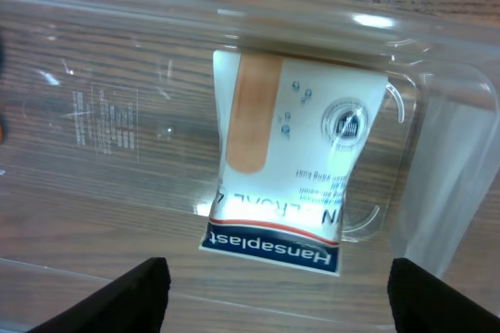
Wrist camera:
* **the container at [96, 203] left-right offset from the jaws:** left 12.8 centimeters
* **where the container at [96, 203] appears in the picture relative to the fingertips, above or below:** above
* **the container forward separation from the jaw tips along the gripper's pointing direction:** 11.0 centimeters
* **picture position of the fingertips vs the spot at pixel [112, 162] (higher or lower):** lower
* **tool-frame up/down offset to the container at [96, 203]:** down 4.2 centimeters
